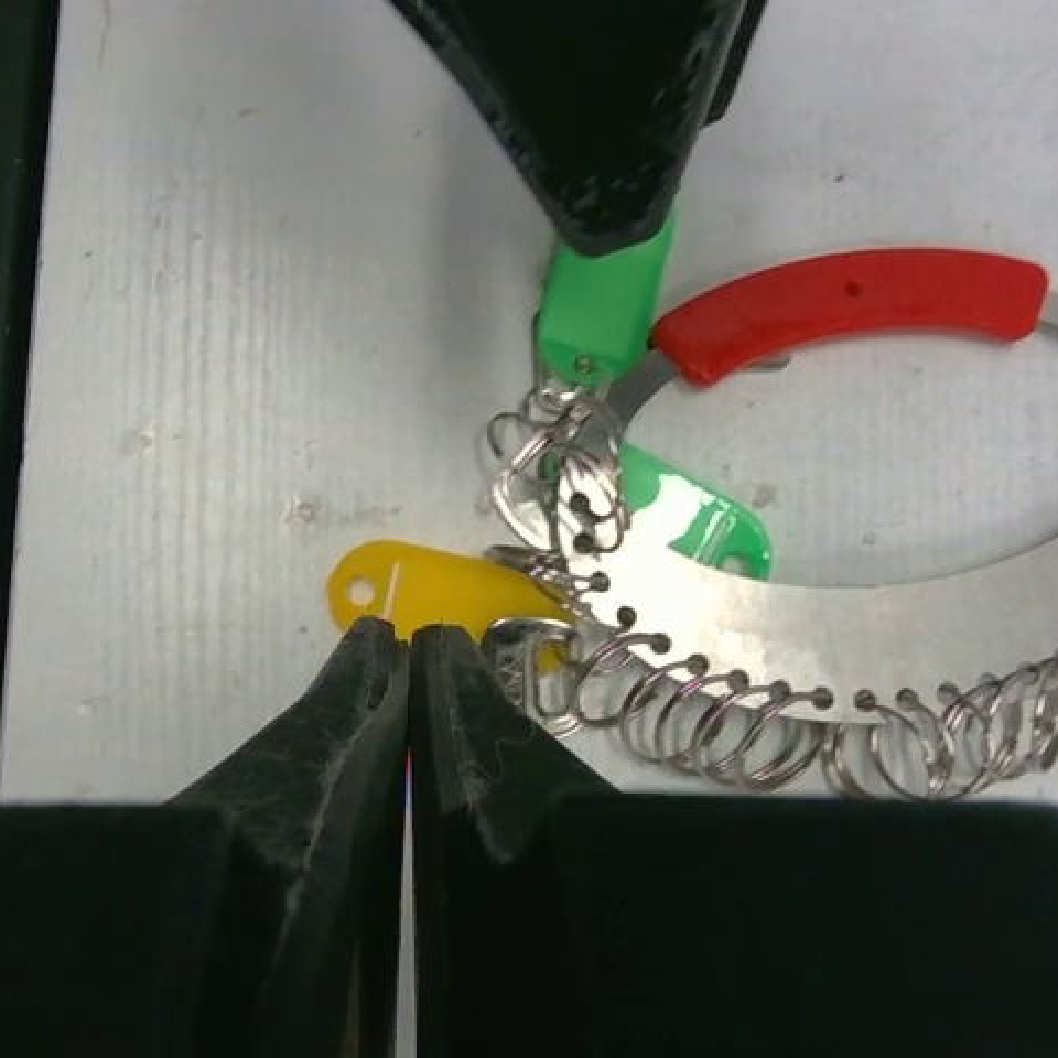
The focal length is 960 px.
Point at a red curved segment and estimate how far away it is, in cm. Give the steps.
Location: (865, 292)
Endpoints: (654, 336), (1047, 279)
Apparent size = √((1047 - 654)² + (336 - 279)²) = 397 px
Real size ≈ 8.2 cm
Depth = focal length · real size / apparent size = 960 · 8.2 / 397 = 19.8 cm
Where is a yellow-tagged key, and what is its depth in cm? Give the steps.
Location: (411, 585)
Endpoints: (331, 579), (567, 614)
Apparent size = √((567 - 331)² + (614 - 579)²) = 239 px
Real size ≈ 4.7 cm
Depth = focal length · real size / apparent size = 960 · 4.7 / 239 = 18.9 cm
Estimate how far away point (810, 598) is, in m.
0.191
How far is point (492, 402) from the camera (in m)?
0.196
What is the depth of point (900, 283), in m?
0.194
